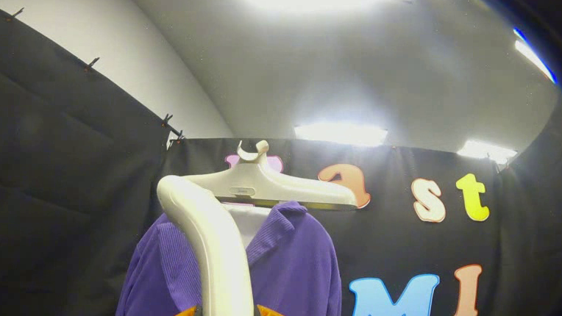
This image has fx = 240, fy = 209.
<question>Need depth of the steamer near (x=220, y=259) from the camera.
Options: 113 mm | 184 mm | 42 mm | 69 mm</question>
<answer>113 mm</answer>
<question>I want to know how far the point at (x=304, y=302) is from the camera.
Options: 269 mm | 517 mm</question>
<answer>269 mm</answer>
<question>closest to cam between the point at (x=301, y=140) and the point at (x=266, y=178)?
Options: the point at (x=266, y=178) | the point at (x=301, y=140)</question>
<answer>the point at (x=266, y=178)</answer>
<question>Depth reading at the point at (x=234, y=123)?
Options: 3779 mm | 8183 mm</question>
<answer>3779 mm</answer>
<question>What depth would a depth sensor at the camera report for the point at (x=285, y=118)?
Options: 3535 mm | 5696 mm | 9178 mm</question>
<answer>3535 mm</answer>
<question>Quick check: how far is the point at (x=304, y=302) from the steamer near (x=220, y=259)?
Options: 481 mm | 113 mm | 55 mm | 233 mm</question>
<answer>233 mm</answer>
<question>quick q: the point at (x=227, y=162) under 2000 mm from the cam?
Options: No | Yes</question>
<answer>Yes</answer>
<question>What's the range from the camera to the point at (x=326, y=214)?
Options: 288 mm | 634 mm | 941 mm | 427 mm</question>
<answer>941 mm</answer>
